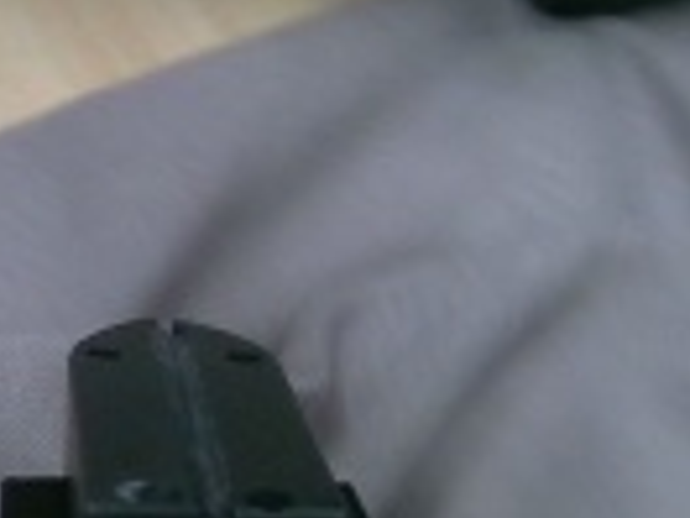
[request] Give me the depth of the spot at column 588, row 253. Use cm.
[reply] The spot at column 588, row 253 sits about 17.3 centimetres away.
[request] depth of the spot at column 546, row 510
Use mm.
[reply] I'd estimate 151 millimetres.
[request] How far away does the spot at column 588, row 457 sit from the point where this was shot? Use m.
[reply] About 0.157 metres.
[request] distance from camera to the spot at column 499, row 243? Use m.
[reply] That's 0.171 metres.
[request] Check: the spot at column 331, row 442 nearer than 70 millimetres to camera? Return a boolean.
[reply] false
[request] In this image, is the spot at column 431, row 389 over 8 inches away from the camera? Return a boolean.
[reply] false
